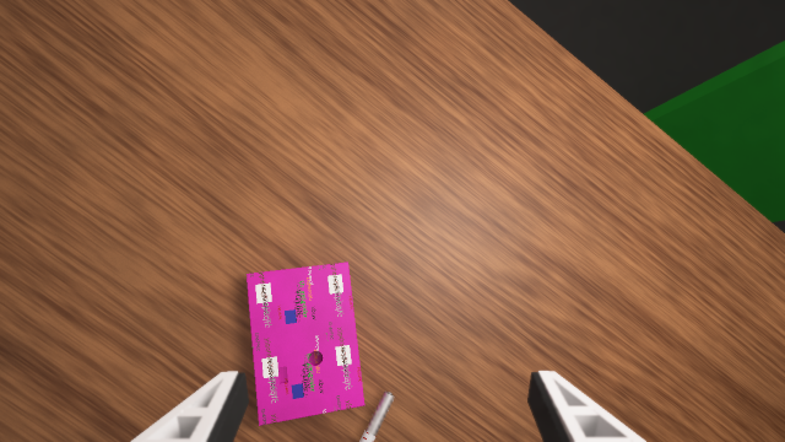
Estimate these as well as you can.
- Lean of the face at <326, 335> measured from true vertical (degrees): 90°
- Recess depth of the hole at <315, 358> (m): 0.010 metres
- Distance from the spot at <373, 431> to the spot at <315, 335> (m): 0.092 metres
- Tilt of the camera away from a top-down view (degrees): 15°
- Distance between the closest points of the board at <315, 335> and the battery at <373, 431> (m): 0.013 metres
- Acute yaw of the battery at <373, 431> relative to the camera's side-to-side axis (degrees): 62°
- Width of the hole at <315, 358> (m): 0.011 metres
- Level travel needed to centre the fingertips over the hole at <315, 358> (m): 0.027 metres
